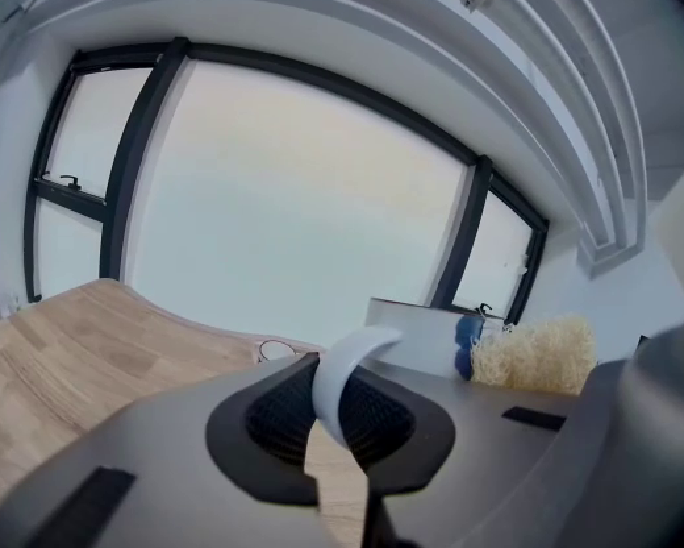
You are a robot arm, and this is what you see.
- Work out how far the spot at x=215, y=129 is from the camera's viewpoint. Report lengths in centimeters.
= 61.8
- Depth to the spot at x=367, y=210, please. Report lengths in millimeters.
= 877
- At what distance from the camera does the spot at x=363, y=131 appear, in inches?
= 30.8
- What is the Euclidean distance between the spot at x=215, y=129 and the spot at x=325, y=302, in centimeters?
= 92.1
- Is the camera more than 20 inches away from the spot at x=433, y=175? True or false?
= True.
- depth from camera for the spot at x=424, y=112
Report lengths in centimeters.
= 74.0
